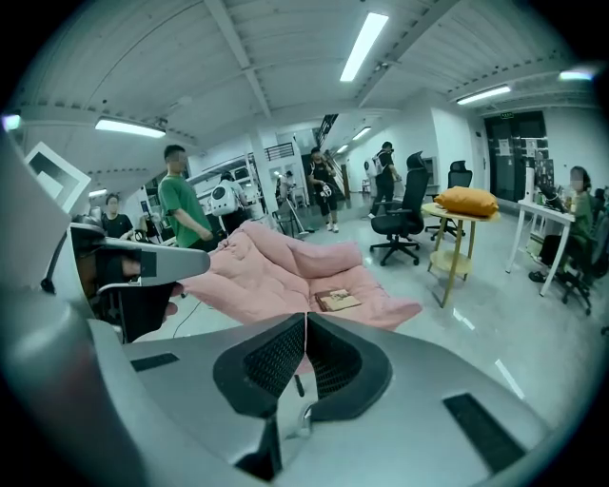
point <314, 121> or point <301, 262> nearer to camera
point <301, 262>
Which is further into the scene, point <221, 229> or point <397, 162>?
point <397, 162>
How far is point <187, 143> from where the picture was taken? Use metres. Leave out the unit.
2.21
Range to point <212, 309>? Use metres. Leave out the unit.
1.35
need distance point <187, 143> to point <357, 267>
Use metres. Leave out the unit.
3.92
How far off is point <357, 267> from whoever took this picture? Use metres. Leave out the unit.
0.81
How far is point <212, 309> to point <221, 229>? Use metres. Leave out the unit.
1.53
